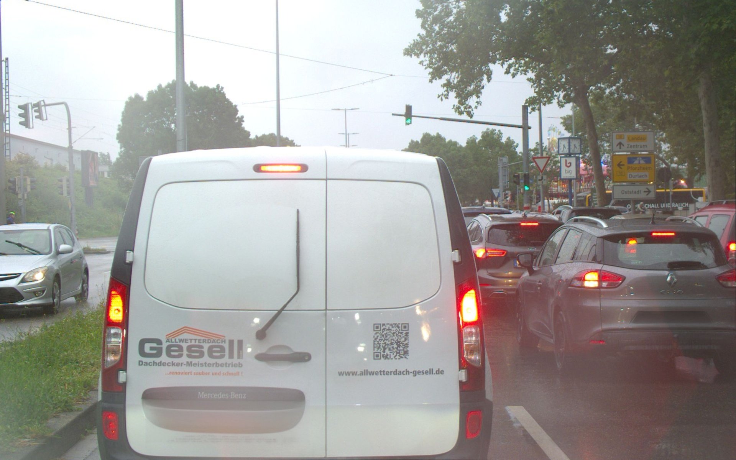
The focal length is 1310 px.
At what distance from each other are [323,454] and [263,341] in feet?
1.72

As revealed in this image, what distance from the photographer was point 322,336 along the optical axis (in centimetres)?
550

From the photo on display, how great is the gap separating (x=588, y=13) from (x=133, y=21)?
100 feet

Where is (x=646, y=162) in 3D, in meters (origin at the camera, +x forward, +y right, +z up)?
(43.47, 9.30, 2.07)

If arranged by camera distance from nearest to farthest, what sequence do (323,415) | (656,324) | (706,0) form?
(323,415) < (656,324) < (706,0)

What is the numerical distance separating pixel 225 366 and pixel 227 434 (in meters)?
0.28

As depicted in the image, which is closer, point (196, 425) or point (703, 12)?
point (196, 425)

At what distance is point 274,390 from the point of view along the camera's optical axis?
546 centimetres

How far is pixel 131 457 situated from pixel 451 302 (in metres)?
1.48

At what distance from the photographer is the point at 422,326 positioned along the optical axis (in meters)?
5.49

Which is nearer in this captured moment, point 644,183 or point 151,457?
point 151,457

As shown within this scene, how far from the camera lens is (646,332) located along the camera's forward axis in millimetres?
11321

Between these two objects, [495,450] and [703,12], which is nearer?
[495,450]

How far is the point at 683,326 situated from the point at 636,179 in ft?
108

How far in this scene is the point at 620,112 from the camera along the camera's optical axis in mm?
43520

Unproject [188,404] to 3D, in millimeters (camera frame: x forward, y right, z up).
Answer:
(5493, -740, -745)

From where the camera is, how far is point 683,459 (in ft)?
37.1

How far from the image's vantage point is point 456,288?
5527 millimetres

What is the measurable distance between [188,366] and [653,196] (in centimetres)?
3937

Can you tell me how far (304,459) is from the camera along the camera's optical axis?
17.9 ft

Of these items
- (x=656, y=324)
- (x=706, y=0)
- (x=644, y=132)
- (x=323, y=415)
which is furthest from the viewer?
(x=644, y=132)

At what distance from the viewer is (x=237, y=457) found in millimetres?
5454

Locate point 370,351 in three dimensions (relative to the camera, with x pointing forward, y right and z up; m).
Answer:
(5.49, 0.02, -0.52)
